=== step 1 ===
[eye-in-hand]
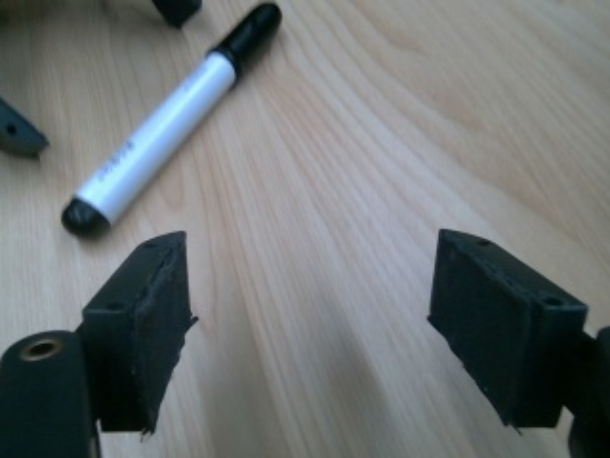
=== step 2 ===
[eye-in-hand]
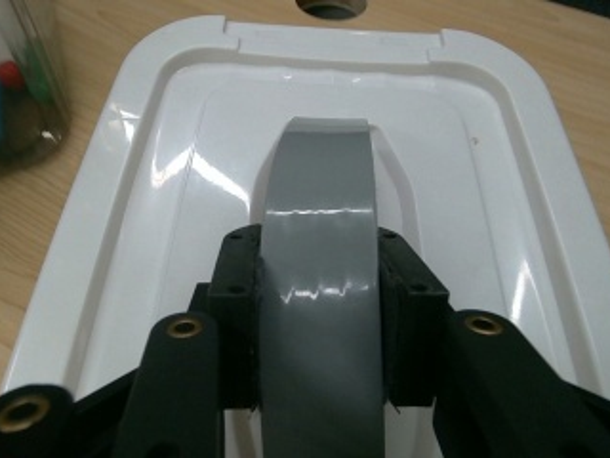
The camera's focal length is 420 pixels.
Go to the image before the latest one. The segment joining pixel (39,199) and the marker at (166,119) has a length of 5.4 cm.
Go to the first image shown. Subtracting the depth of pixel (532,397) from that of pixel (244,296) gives 5.8 cm.
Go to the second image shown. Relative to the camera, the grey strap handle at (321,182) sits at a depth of 10.1 cm.
